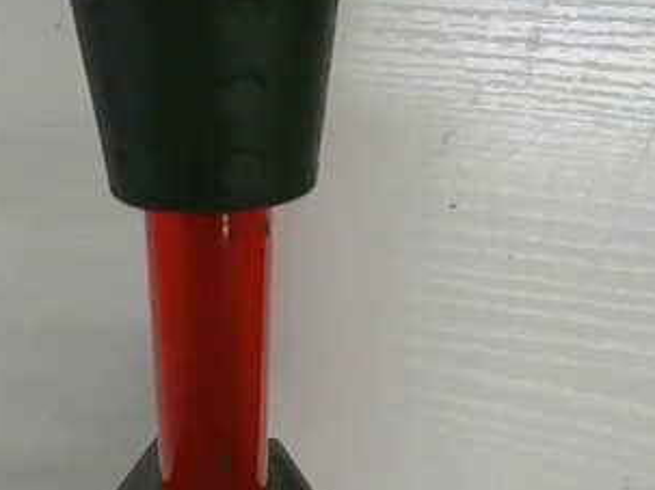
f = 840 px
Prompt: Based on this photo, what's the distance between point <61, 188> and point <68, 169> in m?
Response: 0.006 metres

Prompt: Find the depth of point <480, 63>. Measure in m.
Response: 0.222 metres

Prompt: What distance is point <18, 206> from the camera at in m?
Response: 0.236 metres

